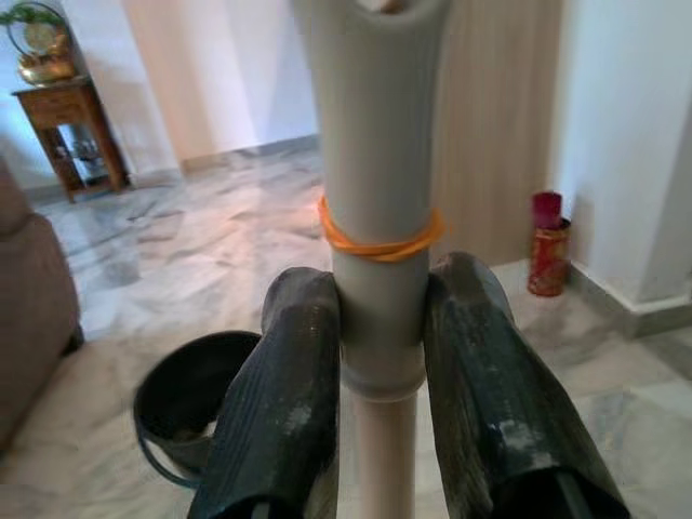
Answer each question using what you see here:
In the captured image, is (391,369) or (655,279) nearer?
(391,369)

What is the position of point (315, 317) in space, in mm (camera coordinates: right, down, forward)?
(-6, 10, 74)

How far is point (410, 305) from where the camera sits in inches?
3.48

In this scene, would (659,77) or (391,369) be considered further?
(659,77)

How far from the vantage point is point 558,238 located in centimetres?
120.4

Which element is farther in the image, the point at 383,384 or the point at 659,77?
the point at 659,77

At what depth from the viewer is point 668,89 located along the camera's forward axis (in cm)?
87.6

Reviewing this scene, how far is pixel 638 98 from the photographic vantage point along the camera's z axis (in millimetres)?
945

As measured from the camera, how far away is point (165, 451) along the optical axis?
0.775m

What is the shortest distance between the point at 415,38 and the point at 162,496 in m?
1.071

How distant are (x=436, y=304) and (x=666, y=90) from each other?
3.487 ft

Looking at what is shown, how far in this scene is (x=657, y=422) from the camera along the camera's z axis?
3.004ft

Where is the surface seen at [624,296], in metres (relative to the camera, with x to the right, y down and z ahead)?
(0.669, 0.098, 1.081)

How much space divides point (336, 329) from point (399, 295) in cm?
1.5

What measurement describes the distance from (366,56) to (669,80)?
1073 millimetres

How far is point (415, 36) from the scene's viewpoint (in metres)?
0.061

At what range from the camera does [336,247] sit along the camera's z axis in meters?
0.083
